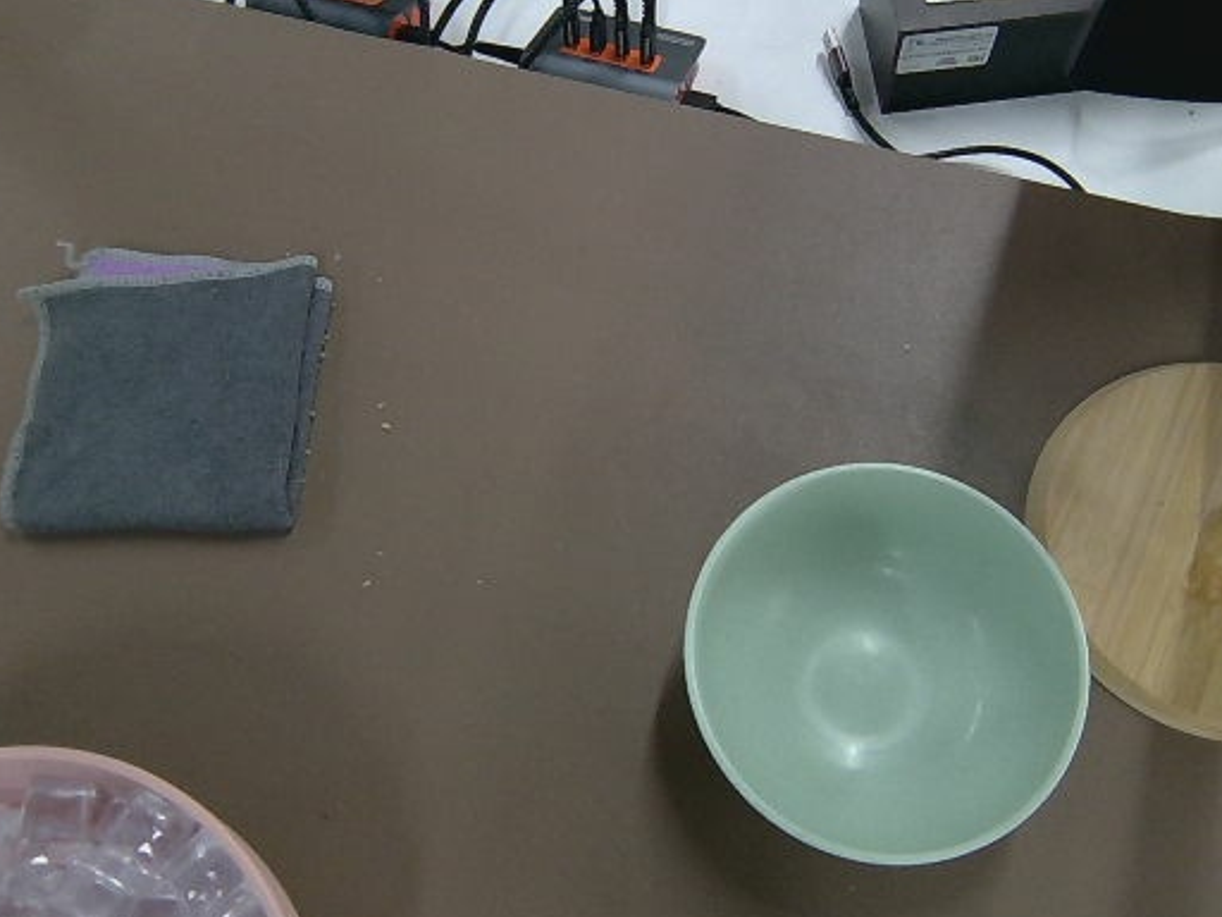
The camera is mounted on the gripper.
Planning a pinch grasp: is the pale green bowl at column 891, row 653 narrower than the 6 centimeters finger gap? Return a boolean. false
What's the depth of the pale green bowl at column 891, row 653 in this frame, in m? The camera is 0.41 meters from the pale green bowl at column 891, row 653.
